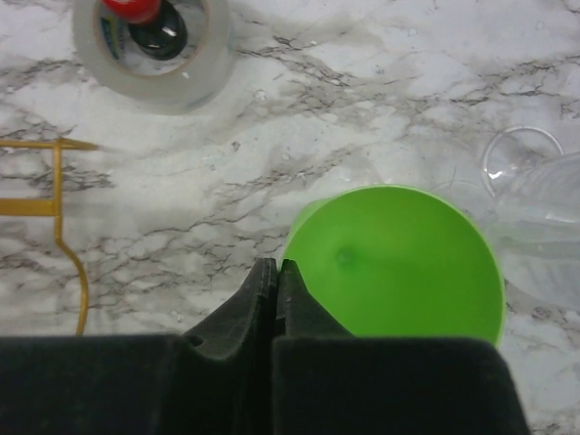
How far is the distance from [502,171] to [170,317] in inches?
11.57

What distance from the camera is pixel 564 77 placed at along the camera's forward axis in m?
0.30

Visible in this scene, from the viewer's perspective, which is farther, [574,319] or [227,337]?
[574,319]

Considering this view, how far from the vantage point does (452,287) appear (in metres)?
0.18

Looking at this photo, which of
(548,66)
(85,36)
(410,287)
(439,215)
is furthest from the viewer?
(548,66)

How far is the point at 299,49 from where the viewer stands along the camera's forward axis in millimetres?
306

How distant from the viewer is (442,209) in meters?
0.16

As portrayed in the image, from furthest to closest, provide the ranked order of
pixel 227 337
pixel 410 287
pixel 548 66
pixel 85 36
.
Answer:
1. pixel 548 66
2. pixel 85 36
3. pixel 410 287
4. pixel 227 337

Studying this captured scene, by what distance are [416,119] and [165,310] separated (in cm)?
25.5

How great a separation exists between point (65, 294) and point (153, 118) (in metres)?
0.16

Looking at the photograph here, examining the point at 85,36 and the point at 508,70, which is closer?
the point at 85,36

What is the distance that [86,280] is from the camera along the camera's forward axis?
0.29 metres

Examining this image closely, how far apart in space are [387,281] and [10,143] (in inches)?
12.13

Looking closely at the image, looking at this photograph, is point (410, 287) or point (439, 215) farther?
point (410, 287)

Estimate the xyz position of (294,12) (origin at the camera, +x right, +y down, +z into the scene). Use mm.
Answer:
(4, -165, 306)

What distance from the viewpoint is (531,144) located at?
305 millimetres

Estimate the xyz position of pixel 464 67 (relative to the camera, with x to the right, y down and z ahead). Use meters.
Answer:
(0.141, -0.120, 0.305)

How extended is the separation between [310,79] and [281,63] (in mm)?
27

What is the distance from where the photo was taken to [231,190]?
1.012 feet

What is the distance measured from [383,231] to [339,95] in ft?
0.51

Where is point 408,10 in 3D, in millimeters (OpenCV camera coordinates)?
(95, -166, 305)

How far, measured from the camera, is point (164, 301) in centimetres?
31.1

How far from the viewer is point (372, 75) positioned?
0.31 metres
